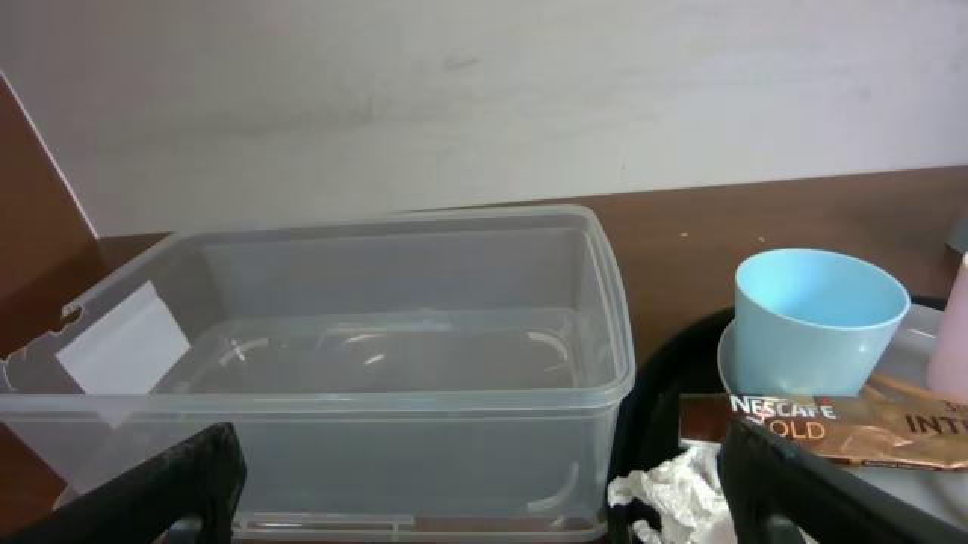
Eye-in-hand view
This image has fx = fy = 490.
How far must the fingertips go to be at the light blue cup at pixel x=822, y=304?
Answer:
271 mm
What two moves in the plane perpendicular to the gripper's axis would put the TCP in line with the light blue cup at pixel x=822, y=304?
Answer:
196 mm right, 68 mm down
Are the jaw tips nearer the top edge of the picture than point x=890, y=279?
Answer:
no
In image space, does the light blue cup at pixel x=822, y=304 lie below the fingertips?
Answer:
no
